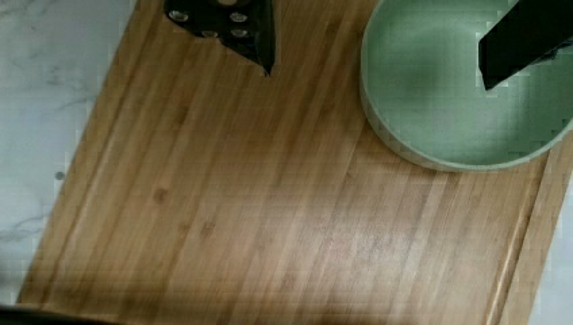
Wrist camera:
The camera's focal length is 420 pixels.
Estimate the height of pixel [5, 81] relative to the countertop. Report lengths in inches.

0.0 inches

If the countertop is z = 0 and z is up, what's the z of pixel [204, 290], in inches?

0.6 inches

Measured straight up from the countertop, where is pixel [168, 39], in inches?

0.7 inches

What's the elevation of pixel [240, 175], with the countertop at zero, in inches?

0.6 inches

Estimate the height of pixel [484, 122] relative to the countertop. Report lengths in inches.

0.9 inches

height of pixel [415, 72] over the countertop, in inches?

0.9 inches

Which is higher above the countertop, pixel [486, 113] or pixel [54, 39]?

pixel [486, 113]

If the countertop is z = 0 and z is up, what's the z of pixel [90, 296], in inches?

0.6 inches

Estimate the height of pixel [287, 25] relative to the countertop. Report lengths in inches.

0.6 inches

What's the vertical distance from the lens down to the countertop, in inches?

11.0 inches

